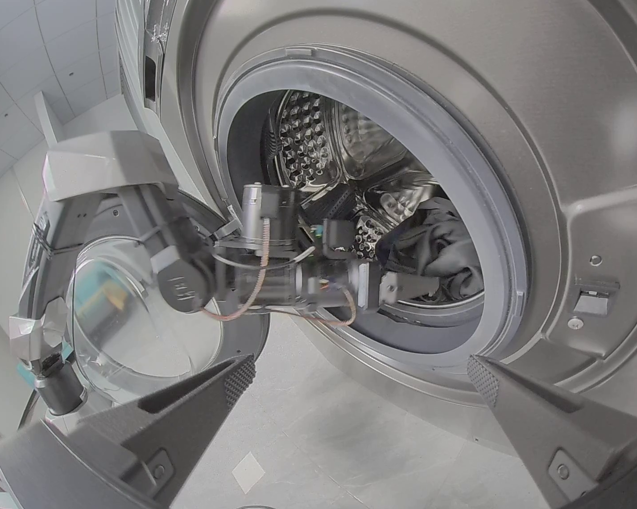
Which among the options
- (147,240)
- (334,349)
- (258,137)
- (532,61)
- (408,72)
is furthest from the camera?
(334,349)

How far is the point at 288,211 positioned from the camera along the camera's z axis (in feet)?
0.70

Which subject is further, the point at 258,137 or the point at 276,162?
the point at 276,162

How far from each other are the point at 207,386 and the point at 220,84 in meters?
0.21

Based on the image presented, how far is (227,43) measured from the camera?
0.391 ft

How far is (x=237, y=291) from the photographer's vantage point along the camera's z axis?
0.714 ft

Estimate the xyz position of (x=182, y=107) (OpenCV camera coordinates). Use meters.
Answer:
(-0.160, -0.162, 0.219)

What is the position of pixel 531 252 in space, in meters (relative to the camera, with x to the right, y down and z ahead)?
(0.086, 0.000, 0.071)

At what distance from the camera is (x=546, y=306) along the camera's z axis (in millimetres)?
78

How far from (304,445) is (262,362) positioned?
357mm

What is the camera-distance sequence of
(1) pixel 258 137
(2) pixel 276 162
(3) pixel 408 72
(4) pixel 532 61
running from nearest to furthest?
(4) pixel 532 61, (3) pixel 408 72, (1) pixel 258 137, (2) pixel 276 162

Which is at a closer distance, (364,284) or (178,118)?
(364,284)

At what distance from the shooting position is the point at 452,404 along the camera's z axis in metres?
0.24

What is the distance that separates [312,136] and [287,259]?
35.1cm

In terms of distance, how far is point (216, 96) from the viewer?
173 mm

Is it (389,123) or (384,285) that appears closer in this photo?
(389,123)

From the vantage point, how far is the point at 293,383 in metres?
0.66

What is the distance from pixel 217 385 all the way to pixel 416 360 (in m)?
0.21

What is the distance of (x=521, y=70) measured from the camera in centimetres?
3.9

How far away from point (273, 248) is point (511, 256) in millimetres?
183

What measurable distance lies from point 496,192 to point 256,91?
0.14 metres

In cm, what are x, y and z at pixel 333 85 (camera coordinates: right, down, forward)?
(0.4, -7.4, 8.6)

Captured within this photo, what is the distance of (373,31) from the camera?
64 mm
